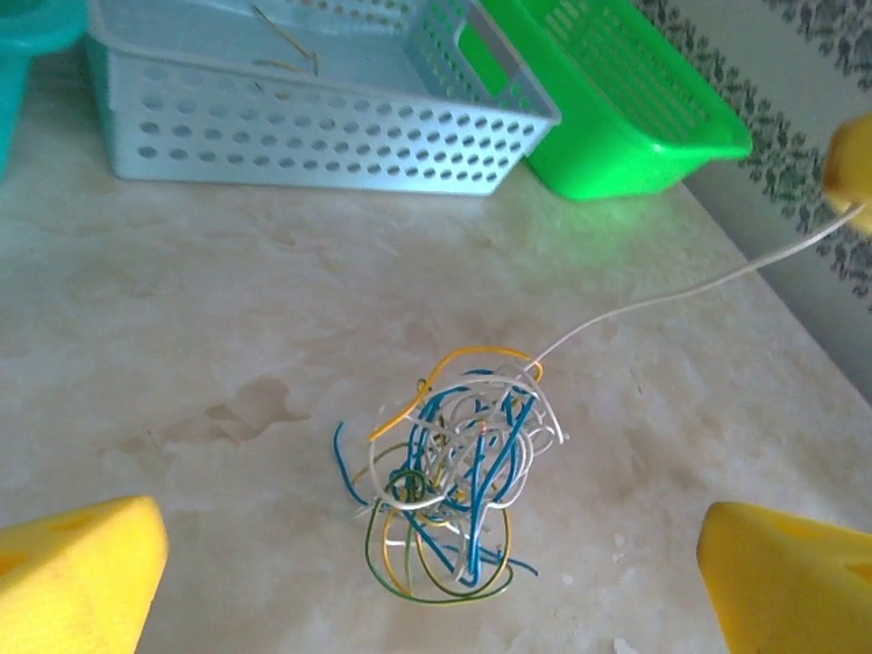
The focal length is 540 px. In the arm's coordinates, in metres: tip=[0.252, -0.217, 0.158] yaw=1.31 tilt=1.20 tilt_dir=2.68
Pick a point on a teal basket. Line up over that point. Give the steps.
Teal basket: pixel (34, 26)
Going straight down, the gripper lands at: (245, 652)
Error right in the picture ≈ -0.126 m
Error up in the picture ≈ 0.151 m
Picture right, in the arm's axes = (cos(yaw), sin(yaw)) = (cos(1.31), sin(1.31)) = (0.258, 0.966)
Picture up, in the arm's axes = (-sin(yaw), cos(yaw)) = (-0.966, 0.258)
Move = error right × picture right + error up × picture up = -0.126 × (0.258, 0.966) + 0.151 × (-0.966, 0.258) = (-0.178, -0.083) m
Target = tip + move = (0.252, -0.217) + (-0.178, -0.083) = (0.074, -0.300) m
Length of the move = √((-0.178)² + (-0.083)²) = 0.196 m
Lined up to begin with (within 0.02 m)? 0.196 ≥ 0.02, so no
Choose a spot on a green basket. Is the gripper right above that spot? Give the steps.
Green basket: pixel (609, 135)
Going straight down, the gripper lands at: (245, 652)
Error right in the picture ≈ 0.171 m
Error up in the picture ≈ 0.333 m
Picture right, in the arm's axes = (cos(yaw), sin(yaw)) = (cos(1.31), sin(1.31)) = (0.258, 0.966)
Picture up, in the arm's axes = (-sin(yaw), cos(yaw)) = (-0.966, 0.258)
Move = error right × picture right + error up × picture up = 0.171 × (0.258, 0.966) + 0.333 × (-0.966, 0.258) = (-0.278, 0.251) m
Target = tip + move = (0.252, -0.217) + (-0.278, 0.251) = (-0.026, 0.034) m
Length of the move = √((-0.278)² + 0.251²) = 0.375 m
Lined up (within 0.02 m)? 0.375 ≥ 0.02, so no
